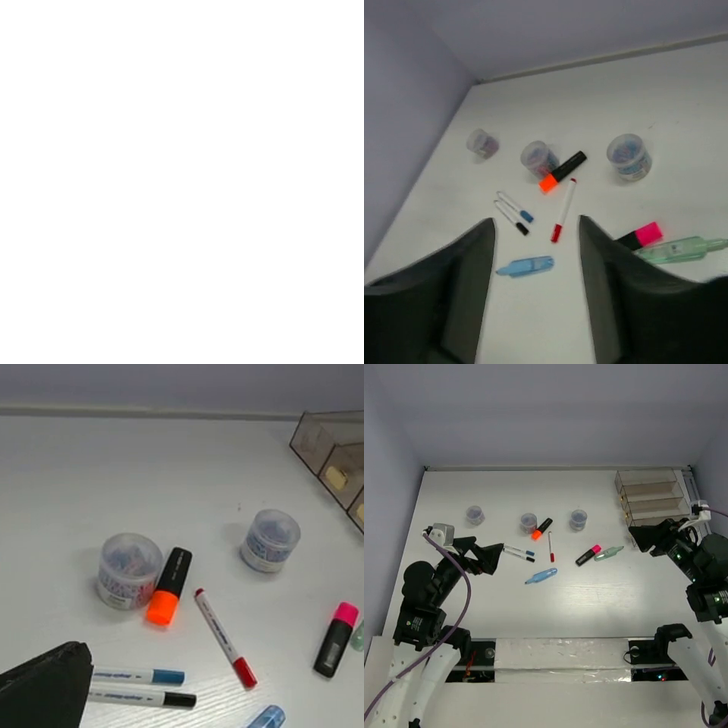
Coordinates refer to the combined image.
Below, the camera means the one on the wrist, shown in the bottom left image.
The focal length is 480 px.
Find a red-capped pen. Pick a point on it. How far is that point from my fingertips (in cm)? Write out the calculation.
Where the fingertips would meet: at (230, 650), depth ≈ 14.9 cm
Red-capped pen: at (224, 637), depth ≈ 50.1 cm
Ahead = object depth - fingertip depth = 50.1 - 14.9 = 35.2 cm
Right of the fingertips ≈ -2.0 cm
Down from the fingertips ≈ 2.4 cm
Straight-line distance = √(ahead² + right² + down²) = √(35.2² + (-2.0)² + 2.4²) = 35.3 cm
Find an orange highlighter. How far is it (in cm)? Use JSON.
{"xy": [166, 588], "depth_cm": 50.0}
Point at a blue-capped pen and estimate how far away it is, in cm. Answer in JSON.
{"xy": [137, 675], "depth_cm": 43.6}
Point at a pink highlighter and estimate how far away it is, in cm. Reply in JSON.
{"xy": [333, 639], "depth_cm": 53.9}
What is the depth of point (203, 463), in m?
0.67
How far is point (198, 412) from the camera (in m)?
0.76
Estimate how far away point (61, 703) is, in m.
0.13
